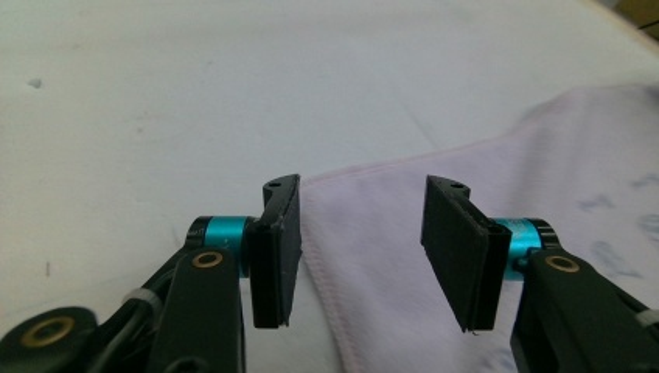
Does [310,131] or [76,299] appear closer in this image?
[76,299]

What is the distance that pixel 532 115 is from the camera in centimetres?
23.8

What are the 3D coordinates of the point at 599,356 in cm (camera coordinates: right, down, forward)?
(3.8, 2.4, 4.7)

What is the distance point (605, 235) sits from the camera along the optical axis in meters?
0.186

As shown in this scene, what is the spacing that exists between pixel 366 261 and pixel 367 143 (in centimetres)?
7.0

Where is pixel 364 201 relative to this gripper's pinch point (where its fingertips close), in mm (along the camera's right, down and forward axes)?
(7, 0, 51)

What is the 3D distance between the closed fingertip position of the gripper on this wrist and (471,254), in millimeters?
45

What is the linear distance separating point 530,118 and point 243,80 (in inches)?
7.71

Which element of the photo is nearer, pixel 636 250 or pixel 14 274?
pixel 14 274

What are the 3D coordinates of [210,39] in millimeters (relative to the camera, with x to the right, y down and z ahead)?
(-75, -92, 211)

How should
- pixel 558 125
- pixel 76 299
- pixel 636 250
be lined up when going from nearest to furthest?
1. pixel 76 299
2. pixel 636 250
3. pixel 558 125

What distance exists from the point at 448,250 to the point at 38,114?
0.186 meters

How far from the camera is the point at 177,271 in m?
0.064

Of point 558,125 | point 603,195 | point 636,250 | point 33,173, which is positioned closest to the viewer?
point 33,173

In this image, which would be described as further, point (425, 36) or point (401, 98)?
point (425, 36)

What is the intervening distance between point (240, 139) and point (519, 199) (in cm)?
15.6

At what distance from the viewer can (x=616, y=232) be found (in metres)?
0.189

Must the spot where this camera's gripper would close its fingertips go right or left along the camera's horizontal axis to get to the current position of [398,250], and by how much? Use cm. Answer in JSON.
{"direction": "right", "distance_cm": 2.2}

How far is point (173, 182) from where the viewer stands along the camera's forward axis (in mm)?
149

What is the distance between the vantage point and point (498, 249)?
0.071 metres

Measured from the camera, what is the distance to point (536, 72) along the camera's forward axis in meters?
0.275

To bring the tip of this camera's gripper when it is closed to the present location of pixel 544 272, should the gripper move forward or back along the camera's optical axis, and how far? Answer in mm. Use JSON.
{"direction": "back", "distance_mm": 50}

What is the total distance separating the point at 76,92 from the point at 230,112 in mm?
75

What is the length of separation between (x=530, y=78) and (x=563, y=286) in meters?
0.261

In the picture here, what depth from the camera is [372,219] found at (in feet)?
0.523

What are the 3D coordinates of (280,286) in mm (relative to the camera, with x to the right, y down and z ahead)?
(-11, 22, 75)

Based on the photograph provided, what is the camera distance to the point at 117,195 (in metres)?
0.140
